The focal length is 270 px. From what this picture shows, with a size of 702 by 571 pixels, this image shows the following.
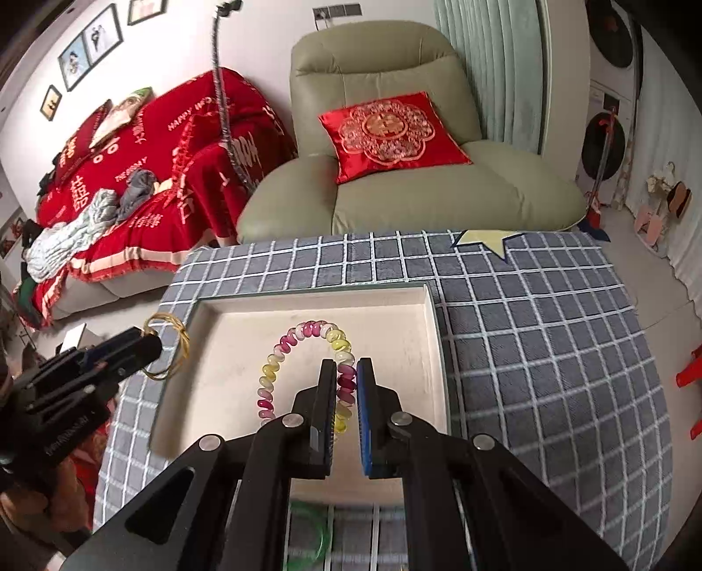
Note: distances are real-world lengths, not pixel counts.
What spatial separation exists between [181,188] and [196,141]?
21.4 cm

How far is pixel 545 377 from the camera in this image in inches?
8.37

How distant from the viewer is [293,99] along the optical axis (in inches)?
35.27

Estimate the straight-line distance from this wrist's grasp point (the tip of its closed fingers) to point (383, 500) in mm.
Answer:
144

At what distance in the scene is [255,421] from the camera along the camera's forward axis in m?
0.240

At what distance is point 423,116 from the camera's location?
71.8cm

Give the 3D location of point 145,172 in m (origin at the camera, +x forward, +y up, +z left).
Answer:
(1.064, 0.701, 1.087)

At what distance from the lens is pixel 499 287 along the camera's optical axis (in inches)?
11.55

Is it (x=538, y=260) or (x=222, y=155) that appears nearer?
(x=538, y=260)

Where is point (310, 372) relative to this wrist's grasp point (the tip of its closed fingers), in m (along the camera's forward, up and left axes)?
(0.137, -0.037, 0.034)

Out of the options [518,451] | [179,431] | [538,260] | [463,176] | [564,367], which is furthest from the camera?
[463,176]

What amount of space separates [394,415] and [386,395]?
15mm

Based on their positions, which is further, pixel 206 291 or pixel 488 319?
pixel 206 291

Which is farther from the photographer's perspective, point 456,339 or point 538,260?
point 538,260

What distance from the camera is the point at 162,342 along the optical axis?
1.070ft

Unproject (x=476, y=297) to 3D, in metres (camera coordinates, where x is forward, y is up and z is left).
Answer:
(0.293, 0.003, -0.157)

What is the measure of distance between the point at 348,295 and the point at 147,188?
4.709 ft

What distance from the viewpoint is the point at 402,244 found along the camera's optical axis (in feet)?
1.218

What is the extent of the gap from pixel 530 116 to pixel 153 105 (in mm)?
1825

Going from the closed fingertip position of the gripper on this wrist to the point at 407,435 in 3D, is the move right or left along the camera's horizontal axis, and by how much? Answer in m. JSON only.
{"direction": "right", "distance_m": 0.017}

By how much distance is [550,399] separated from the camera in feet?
0.648

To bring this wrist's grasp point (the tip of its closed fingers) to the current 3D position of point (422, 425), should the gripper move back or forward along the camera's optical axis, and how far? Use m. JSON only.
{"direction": "back", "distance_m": 0.058}

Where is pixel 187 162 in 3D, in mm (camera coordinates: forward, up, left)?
(763, 497, 564)

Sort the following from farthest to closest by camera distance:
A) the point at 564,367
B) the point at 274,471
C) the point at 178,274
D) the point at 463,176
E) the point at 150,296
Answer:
the point at 150,296, the point at 463,176, the point at 178,274, the point at 564,367, the point at 274,471

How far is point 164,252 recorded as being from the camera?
0.872 meters

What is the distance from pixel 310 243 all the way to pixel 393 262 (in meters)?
0.132

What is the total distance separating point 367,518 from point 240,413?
162 mm
